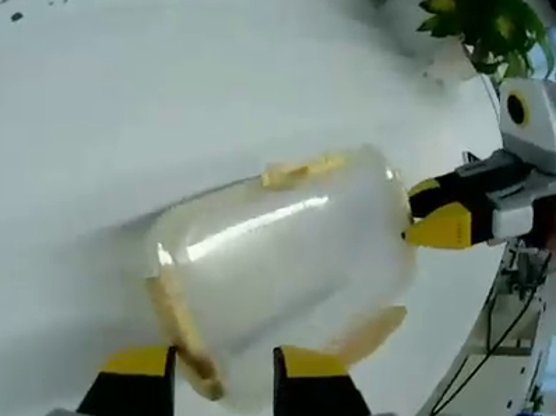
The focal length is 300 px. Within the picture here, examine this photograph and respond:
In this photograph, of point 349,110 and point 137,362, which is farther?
point 349,110

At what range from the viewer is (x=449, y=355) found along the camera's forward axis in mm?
370

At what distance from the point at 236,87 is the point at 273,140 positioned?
5.5cm

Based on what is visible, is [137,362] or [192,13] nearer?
[137,362]

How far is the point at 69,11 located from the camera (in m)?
0.158

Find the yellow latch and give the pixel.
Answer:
[179,334]

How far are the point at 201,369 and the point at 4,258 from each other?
139mm

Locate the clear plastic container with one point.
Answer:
[278,261]

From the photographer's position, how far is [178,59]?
206 mm

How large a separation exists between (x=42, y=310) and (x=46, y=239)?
0.045 m

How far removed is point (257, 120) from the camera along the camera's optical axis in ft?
0.775

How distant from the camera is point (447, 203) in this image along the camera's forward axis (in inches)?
8.42

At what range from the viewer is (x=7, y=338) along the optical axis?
109 mm

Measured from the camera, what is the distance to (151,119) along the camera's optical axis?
7.39 inches

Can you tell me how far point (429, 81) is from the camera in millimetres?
475

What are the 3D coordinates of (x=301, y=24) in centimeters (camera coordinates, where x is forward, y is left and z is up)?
(29.8, -3.5, 21.3)

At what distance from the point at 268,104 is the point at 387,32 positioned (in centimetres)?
34.7

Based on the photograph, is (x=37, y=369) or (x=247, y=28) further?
(x=247, y=28)

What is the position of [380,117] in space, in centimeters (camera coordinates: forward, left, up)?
(33.8, -13.0, 10.9)
